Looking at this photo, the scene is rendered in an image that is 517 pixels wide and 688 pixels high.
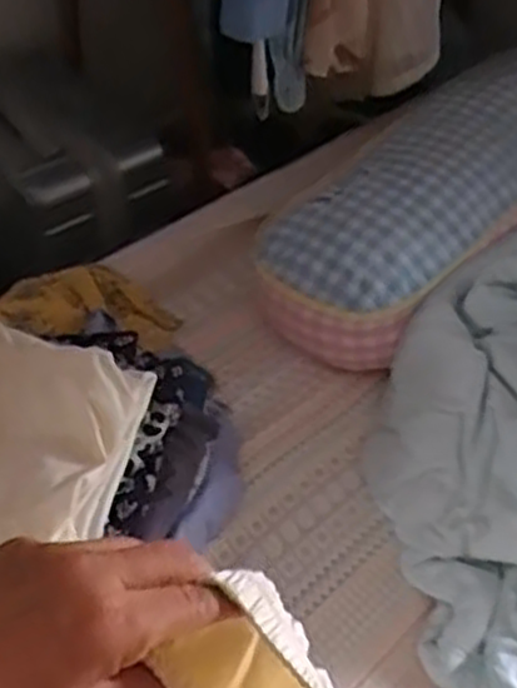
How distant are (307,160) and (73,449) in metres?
0.627

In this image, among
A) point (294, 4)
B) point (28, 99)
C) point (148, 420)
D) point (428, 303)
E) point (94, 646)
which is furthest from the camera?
point (28, 99)

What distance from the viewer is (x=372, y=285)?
39.85 inches

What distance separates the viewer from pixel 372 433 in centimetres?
103.8

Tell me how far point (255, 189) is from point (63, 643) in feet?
3.316

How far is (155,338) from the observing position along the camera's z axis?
3.658 ft

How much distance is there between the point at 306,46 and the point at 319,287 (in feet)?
1.182

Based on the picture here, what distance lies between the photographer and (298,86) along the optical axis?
1.250 m

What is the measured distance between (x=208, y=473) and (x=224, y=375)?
0.548ft

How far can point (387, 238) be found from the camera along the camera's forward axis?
1.039 m

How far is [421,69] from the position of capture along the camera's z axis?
1.303m

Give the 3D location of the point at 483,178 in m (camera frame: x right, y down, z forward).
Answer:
(0.286, -0.210, 1.153)

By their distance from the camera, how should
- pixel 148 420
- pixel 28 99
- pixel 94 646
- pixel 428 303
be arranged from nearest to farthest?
pixel 94 646
pixel 148 420
pixel 428 303
pixel 28 99

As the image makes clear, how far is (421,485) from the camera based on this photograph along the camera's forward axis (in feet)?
3.061

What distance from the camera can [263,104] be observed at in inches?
48.06

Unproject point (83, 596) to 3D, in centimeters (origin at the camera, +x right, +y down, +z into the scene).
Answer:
(-6.0, 8.6, 31.1)

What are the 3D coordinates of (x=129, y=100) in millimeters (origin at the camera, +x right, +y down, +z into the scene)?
(-213, -403, 1514)

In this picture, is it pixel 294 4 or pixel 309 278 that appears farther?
pixel 294 4

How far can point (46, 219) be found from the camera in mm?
1232

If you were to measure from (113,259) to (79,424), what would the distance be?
42.0 cm

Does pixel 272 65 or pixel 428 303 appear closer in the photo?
pixel 428 303

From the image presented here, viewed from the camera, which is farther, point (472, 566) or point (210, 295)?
point (210, 295)

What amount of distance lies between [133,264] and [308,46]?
14.40 inches
